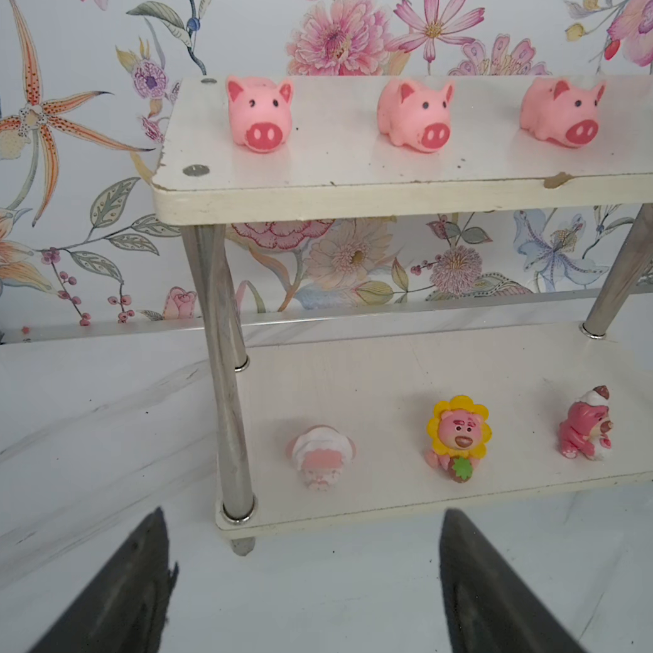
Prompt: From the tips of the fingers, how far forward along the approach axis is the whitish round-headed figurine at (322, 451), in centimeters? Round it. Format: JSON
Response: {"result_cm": 19}

